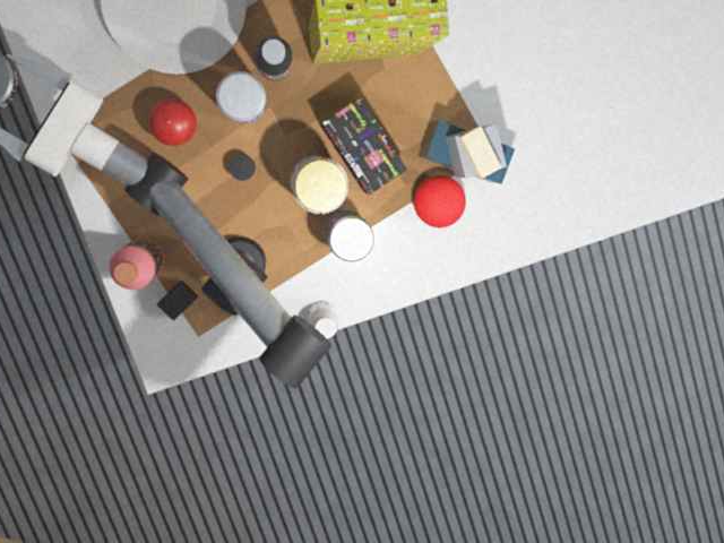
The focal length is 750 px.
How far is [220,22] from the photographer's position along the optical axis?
1.10 metres

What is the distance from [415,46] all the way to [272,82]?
0.23 metres

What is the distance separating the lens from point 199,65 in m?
1.10

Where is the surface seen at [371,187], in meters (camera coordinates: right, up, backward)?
(0.014, 0.123, -1.094)

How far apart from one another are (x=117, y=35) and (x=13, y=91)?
176 mm

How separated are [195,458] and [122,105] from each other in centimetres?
106.2

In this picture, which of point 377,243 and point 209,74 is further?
point 377,243

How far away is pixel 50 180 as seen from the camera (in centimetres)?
173.7

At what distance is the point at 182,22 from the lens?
1.10 m

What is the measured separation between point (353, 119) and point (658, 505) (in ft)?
5.08

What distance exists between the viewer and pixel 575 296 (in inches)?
76.10

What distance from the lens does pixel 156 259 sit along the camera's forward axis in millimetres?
1090

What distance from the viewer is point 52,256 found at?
176.7 cm

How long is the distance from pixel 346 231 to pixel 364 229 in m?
0.03

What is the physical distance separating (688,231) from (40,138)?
1.59m

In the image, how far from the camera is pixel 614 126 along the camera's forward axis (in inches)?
47.36

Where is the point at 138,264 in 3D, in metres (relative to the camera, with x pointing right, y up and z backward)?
(-0.309, 0.010, -1.034)

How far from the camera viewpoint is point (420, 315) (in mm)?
1894

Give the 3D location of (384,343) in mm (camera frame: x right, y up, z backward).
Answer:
(56, -182, -1896)
